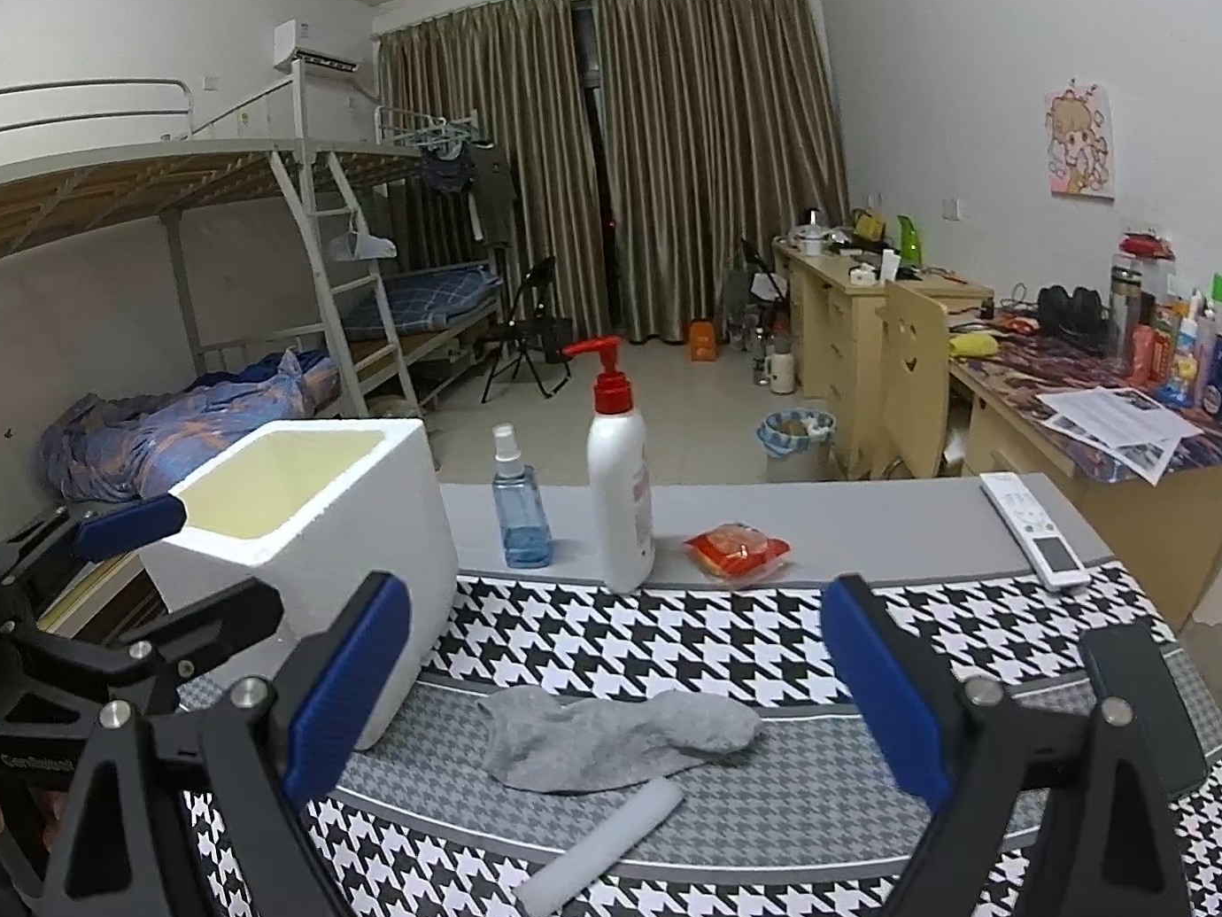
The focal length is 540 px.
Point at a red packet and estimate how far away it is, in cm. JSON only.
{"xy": [738, 553], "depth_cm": 41.9}
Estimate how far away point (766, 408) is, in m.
2.645
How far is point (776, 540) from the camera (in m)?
0.421
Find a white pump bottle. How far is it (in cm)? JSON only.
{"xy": [620, 471], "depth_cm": 38.3}
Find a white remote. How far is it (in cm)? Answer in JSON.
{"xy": [1034, 529], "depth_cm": 38.1}
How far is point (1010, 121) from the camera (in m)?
1.171
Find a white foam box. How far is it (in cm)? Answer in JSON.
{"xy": [321, 516], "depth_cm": 26.3}
